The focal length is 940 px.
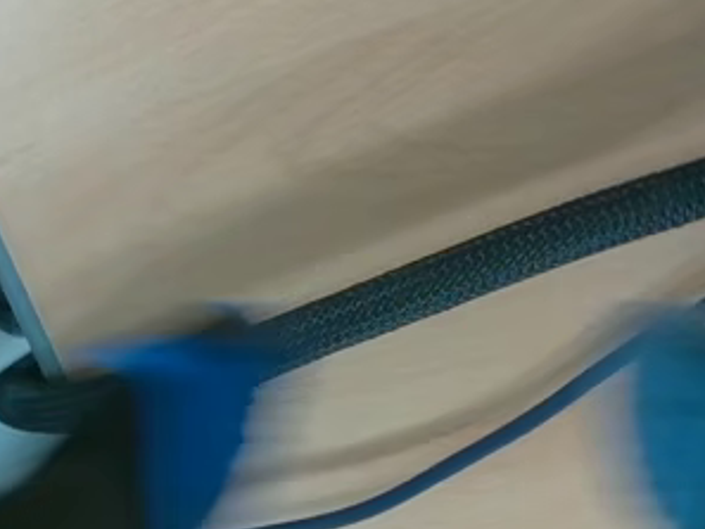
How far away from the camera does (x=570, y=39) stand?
9.22 inches

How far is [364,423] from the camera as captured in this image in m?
0.273

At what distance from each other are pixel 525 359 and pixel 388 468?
54 mm

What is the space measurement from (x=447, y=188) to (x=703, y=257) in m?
0.071

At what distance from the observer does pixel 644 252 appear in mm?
250

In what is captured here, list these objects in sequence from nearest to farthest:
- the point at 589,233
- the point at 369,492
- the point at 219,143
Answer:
the point at 589,233 → the point at 219,143 → the point at 369,492

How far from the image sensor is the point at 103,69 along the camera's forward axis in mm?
244

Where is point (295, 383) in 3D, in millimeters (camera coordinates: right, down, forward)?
(-16, 35, 270)

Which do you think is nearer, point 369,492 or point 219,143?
point 219,143

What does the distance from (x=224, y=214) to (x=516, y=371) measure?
93mm

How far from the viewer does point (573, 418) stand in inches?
10.54

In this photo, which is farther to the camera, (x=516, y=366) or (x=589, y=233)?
(x=516, y=366)

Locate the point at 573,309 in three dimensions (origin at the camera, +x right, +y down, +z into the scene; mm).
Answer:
(61, 13, 257)

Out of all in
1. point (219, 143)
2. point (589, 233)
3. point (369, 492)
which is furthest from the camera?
point (369, 492)

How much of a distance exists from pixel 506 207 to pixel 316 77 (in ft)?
0.198

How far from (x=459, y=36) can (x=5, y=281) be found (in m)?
0.142

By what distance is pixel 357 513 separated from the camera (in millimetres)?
280

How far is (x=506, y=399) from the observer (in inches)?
10.54

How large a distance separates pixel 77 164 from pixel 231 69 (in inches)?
1.96

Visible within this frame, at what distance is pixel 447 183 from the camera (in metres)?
0.248

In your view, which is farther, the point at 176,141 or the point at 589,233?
the point at 176,141

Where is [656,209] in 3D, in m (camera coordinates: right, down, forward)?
(0.070, -0.013, 0.216)

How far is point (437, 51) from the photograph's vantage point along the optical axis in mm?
237
